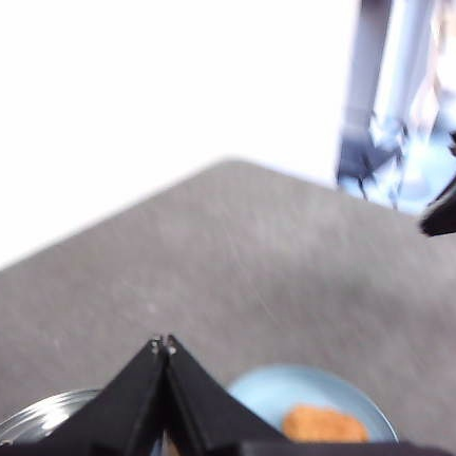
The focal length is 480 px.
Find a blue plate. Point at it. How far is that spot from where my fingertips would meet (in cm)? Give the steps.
Where the fingertips would meet: pixel (162, 350), depth ≈ 13.3 cm
Blue plate: pixel (271, 390), depth ≈ 61.2 cm
Ahead = object depth - fingertip depth = 61.2 - 13.3 = 47.9 cm
Right of the fingertips ≈ 13.9 cm
Down from the fingertips ≈ 14.7 cm
Straight-line distance = √(ahead² + right² + down²) = √(47.9² + 13.9² + 14.7²) = 52.0 cm
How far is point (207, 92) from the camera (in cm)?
108.7
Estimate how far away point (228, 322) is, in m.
0.73
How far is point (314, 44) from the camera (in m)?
1.32
